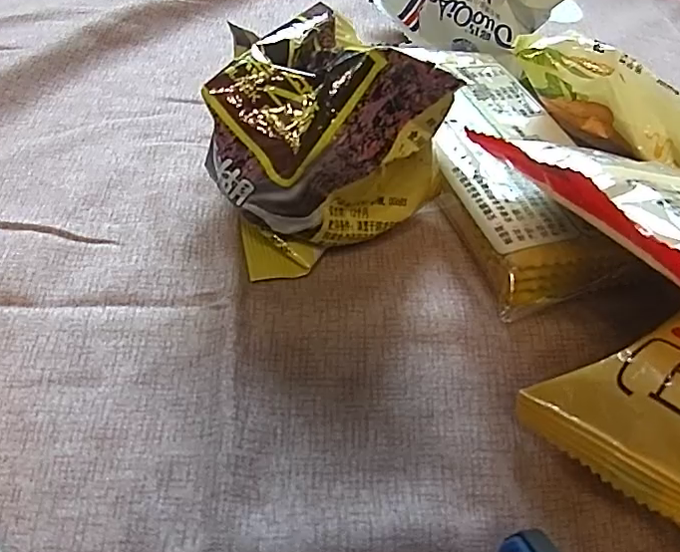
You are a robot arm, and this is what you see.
Question: Could you estimate how far point (484,209) is from the camera (mm)? Leave out the unit.
Answer: 150

Question: Given point (260,251) and point (568,166), return the one farther from the camera.
Answer: point (260,251)

Question: How much distance separates the camera from point (376,3) (mm)? Leave out the unit.
Answer: 260

